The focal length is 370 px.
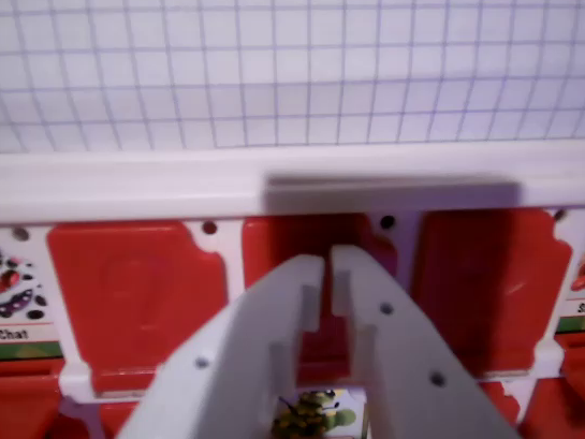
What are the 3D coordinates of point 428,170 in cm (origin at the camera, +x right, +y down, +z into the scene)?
(2.2, -0.8, 6.1)

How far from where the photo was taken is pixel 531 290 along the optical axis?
0.231 feet

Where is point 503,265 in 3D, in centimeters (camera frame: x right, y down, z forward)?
(3.8, 0.8, 6.8)

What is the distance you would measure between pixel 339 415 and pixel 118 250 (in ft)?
0.218

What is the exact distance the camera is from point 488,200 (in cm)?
6.1

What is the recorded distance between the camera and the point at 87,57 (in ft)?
0.173

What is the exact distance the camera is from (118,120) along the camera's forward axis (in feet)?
0.187

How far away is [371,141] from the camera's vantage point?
61 mm

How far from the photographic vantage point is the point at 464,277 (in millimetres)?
69

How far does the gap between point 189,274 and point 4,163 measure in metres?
0.034

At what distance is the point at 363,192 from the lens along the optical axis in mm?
60

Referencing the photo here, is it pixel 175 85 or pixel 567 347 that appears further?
pixel 567 347

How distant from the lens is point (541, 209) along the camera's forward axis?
0.064 metres

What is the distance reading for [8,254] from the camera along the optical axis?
2.74 inches

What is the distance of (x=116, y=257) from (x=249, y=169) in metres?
0.027

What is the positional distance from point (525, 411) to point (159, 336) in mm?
83

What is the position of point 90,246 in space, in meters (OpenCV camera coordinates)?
(-0.034, 0.004, 0.062)

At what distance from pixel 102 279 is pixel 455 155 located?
0.208ft

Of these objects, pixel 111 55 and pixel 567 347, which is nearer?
pixel 111 55
